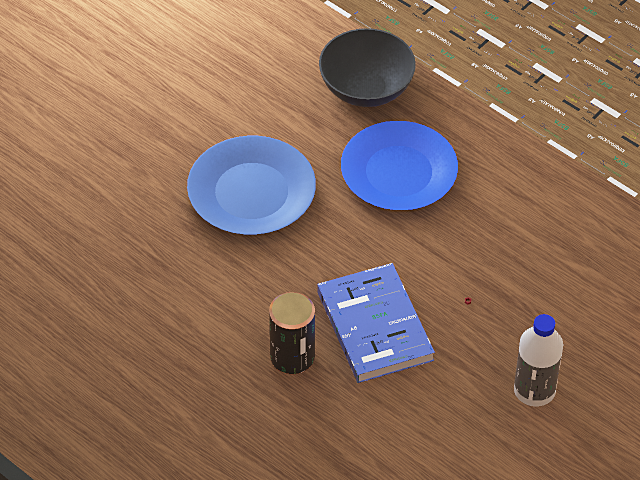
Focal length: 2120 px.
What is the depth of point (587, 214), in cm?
332.3
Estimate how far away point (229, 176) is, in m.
3.362
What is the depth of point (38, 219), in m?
3.312
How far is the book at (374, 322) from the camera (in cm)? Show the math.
Physical size ≈ 12.4 cm
Opposite edges: (338, 338), (412, 306)
Apparent size = √((412 − 338)² + (338 − 306)²) = 81 px
Depth = focal length × physical size / apparent size = 2120 × 12.4 / 81 = 324.5 cm
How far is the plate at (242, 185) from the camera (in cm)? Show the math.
Physical size ≈ 20.1 cm
Opposite edges: (187, 185), (315, 185)
Apparent size = 315 − 187 = 128 px
Depth = focal length × physical size / apparent size = 2120 × 20.1 / 128 = 332.9 cm
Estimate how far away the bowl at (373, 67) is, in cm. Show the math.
Physical size ≈ 15.5 cm
Opposite edges: (319, 67), (414, 67)
Apparent size = 414 − 319 = 95 px
Depth = focal length × physical size / apparent size = 2120 × 15.5 / 95 = 345.9 cm
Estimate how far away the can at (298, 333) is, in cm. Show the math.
Physical size ≈ 6.4 cm
Opposite edges: (270, 333), (314, 333)
Apparent size = 314 − 270 = 44 px
Depth = focal length × physical size / apparent size = 2120 × 6.4 / 44 = 308.4 cm
